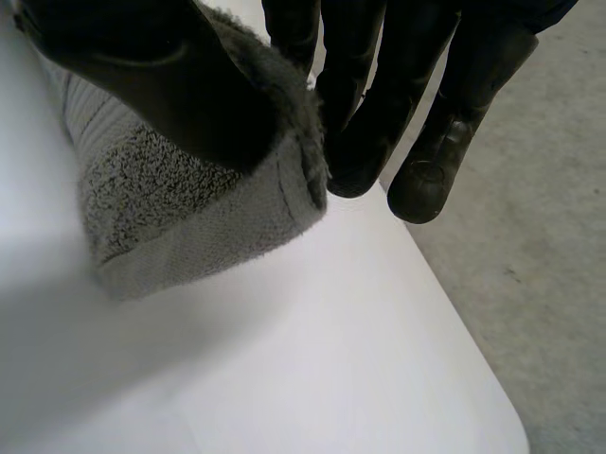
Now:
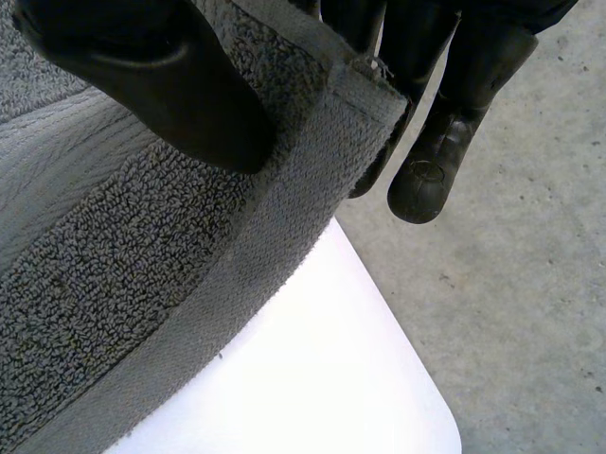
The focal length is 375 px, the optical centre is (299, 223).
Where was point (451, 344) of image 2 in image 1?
[515, 340]
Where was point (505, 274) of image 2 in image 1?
[576, 269]
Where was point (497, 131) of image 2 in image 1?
[571, 124]
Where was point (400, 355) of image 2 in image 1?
[465, 348]
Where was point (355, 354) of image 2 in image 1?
[430, 341]
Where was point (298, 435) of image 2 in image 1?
[396, 411]
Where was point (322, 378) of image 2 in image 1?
[407, 361]
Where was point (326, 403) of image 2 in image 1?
[413, 384]
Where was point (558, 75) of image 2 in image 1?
out of view
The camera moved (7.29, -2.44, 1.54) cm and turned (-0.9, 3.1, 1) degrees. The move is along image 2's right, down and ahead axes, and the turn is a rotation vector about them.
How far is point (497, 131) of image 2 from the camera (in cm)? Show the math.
Match in image 1: (571, 124)
Lens distortion: small
Corrected for the turn = (571, 124) rotated by (0.9, -3.1, -1) degrees = (541, 117)
Disparity in x = 541 - 497 = 44 px
Pixels from centre = 541 - 299 = 242 px
Depth = (focal length * move right - pixels from centre * move ahead) / disparity = (375 * 7.29 - 242 * 1.54) / 44 = (2733.75 - 372.68) / 44 = 2361.07 / 44 = 53.7 cm
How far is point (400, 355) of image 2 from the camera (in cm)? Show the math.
Match in image 1: (465, 348)
Lens distortion: small
Corrected for the turn = (465, 348) rotated by (0.9, -3.1, -1) degrees = (443, 336)
Disparity in x = 443 - 400 = 43 px
Pixels from centre = 443 - 299 = 144 px
Depth = (focal length * move right - pixels from centre * move ahead) / disparity = (375 * 7.29 - 144 * 1.54) / 43 = (2733.75 - 221.76) / 43 = 2511.99 / 43 = 58.4 cm
